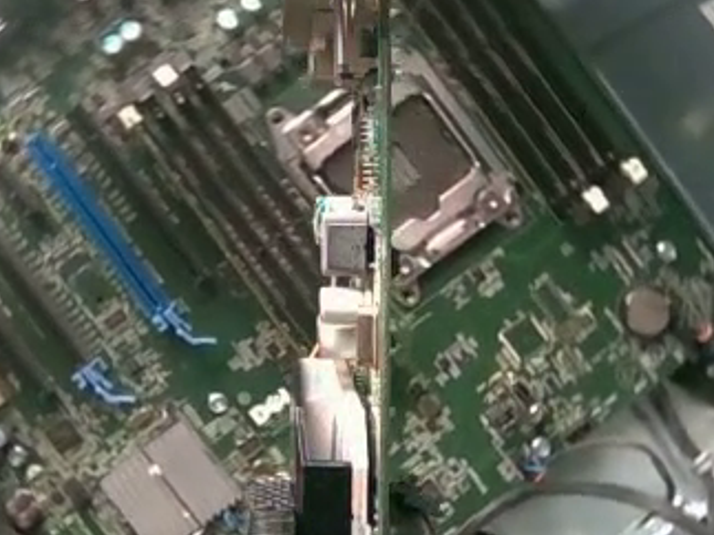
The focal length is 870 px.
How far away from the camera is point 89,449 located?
14.46 inches

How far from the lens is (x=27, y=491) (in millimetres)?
365

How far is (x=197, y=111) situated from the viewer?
362 millimetres

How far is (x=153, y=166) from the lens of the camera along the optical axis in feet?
1.193

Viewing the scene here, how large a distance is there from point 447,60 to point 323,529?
282 mm

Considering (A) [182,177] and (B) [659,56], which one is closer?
(B) [659,56]

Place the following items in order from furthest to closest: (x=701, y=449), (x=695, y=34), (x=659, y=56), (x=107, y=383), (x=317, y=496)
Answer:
(x=701, y=449)
(x=107, y=383)
(x=659, y=56)
(x=695, y=34)
(x=317, y=496)

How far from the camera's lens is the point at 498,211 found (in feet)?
1.230

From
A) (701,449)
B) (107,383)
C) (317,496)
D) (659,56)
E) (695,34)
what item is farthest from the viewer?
(701,449)

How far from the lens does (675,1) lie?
0.954 ft

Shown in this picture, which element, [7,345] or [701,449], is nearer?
[7,345]

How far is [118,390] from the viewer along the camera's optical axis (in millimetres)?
366

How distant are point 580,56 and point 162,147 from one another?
0.599 ft

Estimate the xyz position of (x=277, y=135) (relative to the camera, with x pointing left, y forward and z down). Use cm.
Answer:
(3.4, 36.8, -5.6)

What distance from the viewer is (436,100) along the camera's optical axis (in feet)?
1.220

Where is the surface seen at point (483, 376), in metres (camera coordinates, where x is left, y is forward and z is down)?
(-0.054, 0.383, 0.047)

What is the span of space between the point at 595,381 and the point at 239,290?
15.9cm

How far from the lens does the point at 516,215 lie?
14.95 inches

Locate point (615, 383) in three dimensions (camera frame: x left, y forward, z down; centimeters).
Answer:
(-11.2, 38.8, 5.0)

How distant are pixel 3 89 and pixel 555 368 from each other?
26.6cm

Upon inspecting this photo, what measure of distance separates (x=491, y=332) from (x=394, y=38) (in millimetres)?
133

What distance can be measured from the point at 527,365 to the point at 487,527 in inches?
2.91
